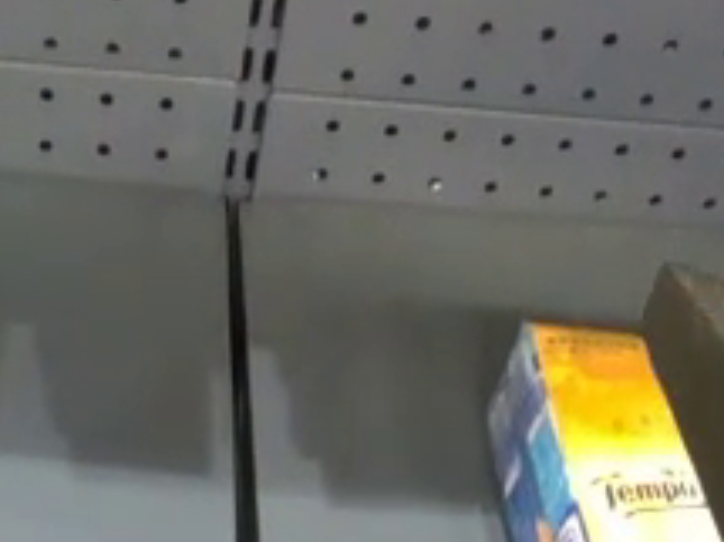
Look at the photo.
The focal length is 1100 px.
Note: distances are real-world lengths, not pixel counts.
Q: Quick check: how far is the point at column 456, row 106 from the point at column 567, row 510? Tell me briefly.
A: They're about 20.5 centimetres apart.
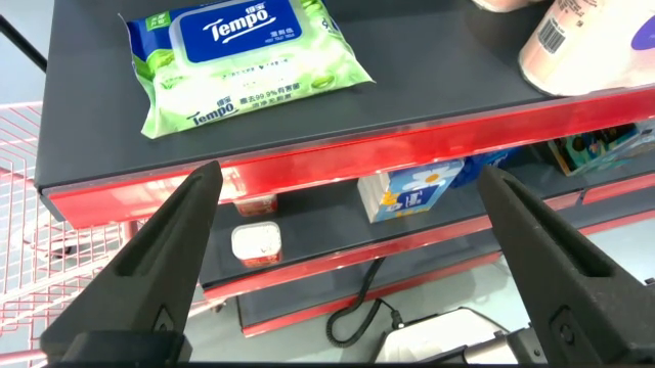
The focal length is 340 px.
Q: Quick check: how far is the point at column 297, row 173 from the wipes pack @ column 246, row 61? Tell me briefly.
A: They're about 10.3 centimetres apart.
